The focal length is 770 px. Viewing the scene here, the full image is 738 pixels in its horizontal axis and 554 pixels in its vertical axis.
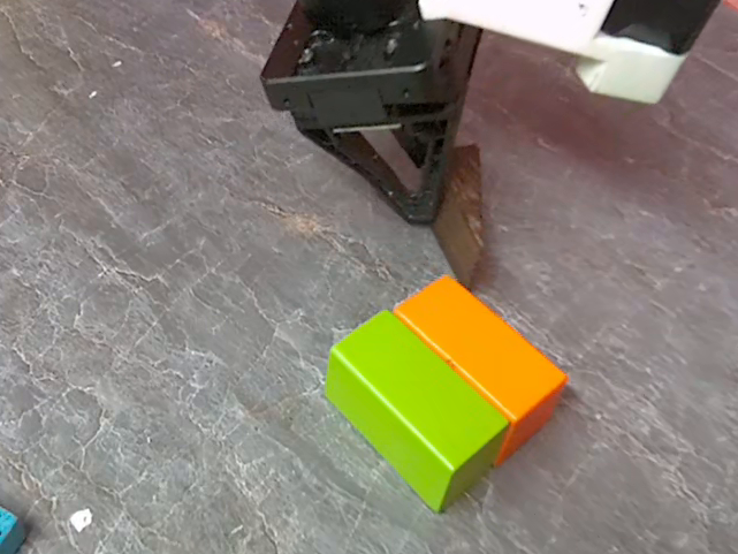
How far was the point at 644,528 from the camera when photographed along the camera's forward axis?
0.286 meters

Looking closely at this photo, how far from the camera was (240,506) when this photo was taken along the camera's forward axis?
0.267m

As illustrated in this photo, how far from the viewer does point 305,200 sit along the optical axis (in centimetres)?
37.3

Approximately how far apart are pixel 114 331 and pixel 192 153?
4.38 inches

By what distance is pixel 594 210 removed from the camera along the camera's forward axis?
15.56 inches

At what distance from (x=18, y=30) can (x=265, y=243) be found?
0.218m

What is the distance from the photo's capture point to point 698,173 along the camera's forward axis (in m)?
0.423

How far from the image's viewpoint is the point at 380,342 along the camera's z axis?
285 mm

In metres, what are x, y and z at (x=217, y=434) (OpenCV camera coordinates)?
(-0.059, 0.055, 0.284)

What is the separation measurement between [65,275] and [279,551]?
0.148 m

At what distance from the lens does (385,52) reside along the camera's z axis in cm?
27.2

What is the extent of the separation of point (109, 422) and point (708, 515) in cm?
21.9

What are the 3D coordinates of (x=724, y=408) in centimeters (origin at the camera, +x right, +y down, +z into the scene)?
(13.7, 4.9, 32.6)

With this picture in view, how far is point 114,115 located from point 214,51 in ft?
0.256

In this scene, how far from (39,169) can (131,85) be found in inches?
3.08

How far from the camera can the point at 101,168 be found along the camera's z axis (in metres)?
0.370

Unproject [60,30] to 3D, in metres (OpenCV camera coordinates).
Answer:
(-0.185, -0.136, 0.442)

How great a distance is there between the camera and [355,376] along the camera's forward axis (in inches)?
10.92
